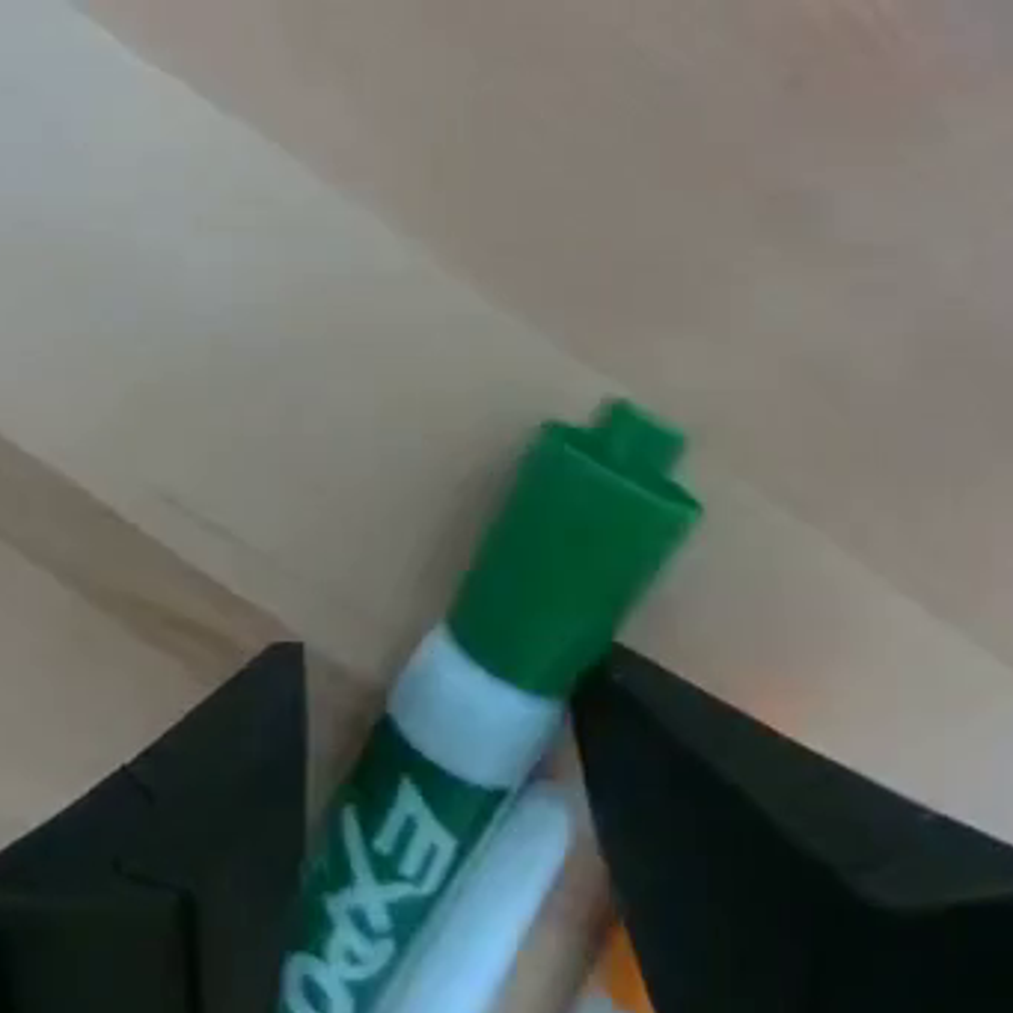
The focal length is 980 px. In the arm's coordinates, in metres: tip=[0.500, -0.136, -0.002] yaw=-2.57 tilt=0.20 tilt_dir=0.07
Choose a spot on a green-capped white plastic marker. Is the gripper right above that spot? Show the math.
Green-capped white plastic marker: at (595, 518)
Where the gripper would land: (461, 699)
Gap right in the picture ≈ 0.013 m
Gap up in the picture ≈ 0.025 m
Picture right, in the arm's axes = (cos(yaw), sin(yaw)) = (cos(-2.57), sin(-2.57)) = (-0.841, -0.541)
Picture up, in the arm's axes = (-sin(yaw), cos(yaw)) = (0.541, -0.841)
Move = gap right × picture right + gap up × picture up = 0.013 × (-0.841, -0.541) + 0.025 × (0.541, -0.841) = (0.003, -0.028) m
Target = tip + move = (0.500, -0.136) + (0.003, -0.028) = (0.503, -0.164) m
Length of the move = √(0.003² + (-0.028)²) = 0.028 m
Lined up (within 0.02 m)? 0.028 ≥ 0.02, so no
